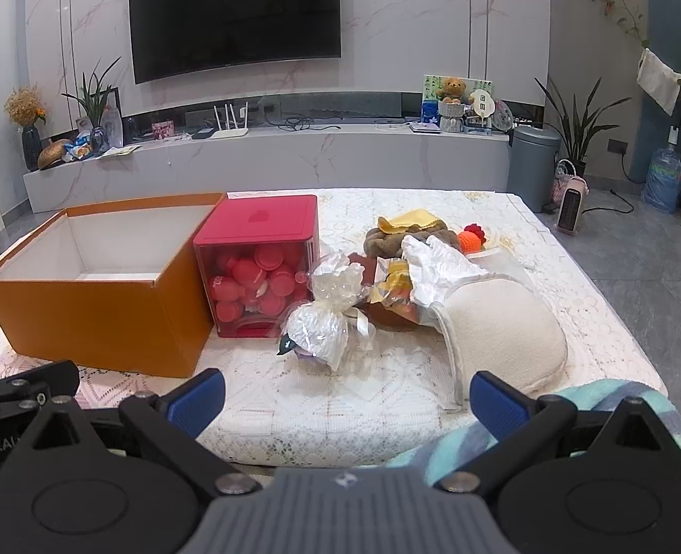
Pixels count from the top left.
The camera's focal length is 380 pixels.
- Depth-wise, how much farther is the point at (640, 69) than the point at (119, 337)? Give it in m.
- ~1.22 m
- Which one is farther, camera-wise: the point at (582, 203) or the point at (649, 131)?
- the point at (649, 131)
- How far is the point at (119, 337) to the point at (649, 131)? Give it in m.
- ~2.91 m
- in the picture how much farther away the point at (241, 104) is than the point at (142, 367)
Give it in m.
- ~1.60 m
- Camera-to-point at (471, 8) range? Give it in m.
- ~1.60 m
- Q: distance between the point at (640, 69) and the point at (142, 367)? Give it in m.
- ~2.78 m
